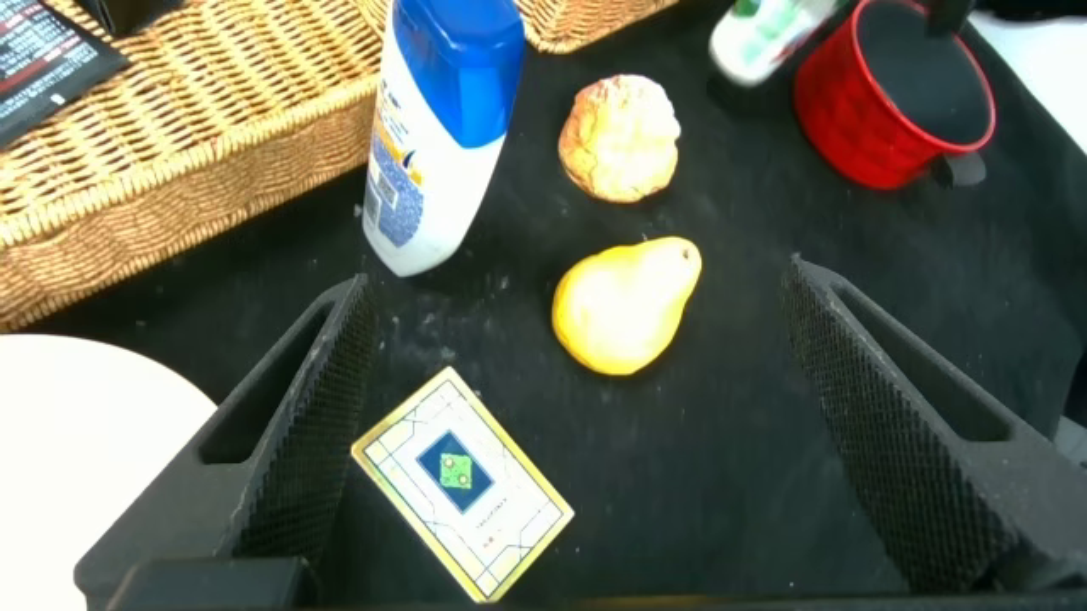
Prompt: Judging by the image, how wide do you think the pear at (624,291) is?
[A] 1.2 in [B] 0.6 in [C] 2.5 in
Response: C

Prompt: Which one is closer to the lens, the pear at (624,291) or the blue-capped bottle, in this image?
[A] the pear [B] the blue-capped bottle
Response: B

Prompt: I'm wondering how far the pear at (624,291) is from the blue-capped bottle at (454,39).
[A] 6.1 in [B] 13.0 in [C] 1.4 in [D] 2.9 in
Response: A

